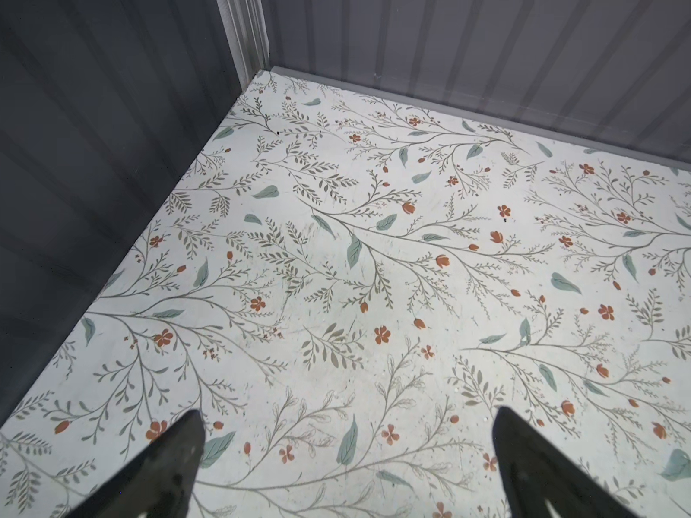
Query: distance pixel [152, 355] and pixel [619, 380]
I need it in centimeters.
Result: 43.8 centimeters
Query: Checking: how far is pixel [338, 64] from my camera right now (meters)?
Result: 0.476 meters
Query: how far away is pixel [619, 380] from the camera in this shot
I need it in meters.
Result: 0.271 meters
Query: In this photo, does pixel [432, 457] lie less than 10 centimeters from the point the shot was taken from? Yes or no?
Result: no
